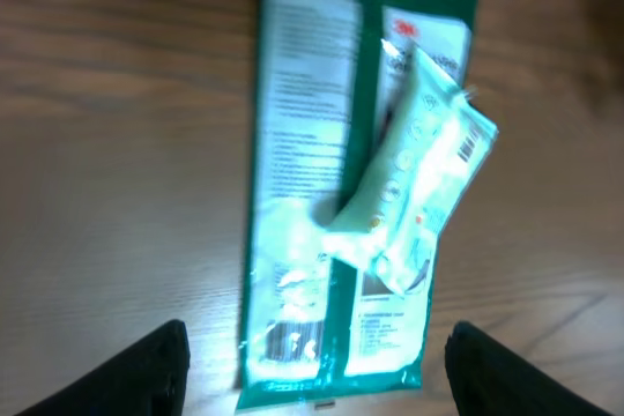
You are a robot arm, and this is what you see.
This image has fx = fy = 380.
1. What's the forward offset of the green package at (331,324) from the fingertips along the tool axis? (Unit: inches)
Approx. 4.7 inches.
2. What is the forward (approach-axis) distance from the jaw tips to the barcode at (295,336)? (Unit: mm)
Approx. 112 millimeters.
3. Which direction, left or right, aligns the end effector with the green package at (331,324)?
Right.
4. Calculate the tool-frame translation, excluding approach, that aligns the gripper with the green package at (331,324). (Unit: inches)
0.4 inches to the right, then 4.2 inches down.
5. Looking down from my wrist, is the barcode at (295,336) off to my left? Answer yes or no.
Yes.
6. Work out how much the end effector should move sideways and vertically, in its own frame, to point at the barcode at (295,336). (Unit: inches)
0.5 inches to the left, then 4.3 inches down.
